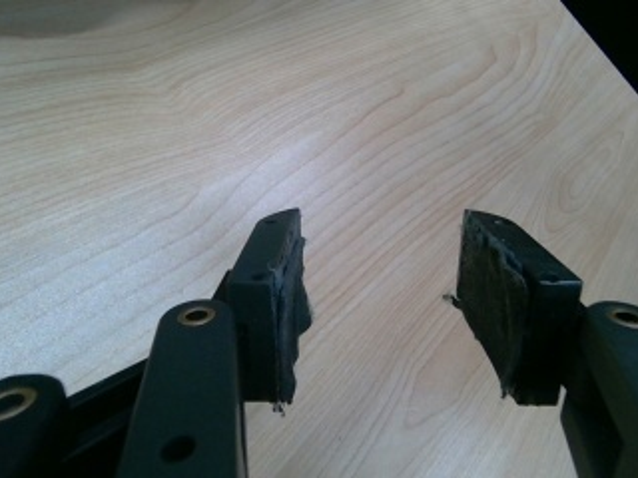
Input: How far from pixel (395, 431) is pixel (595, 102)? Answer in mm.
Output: around 376 mm
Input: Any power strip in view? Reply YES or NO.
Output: NO
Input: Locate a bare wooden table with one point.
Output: (218, 150)
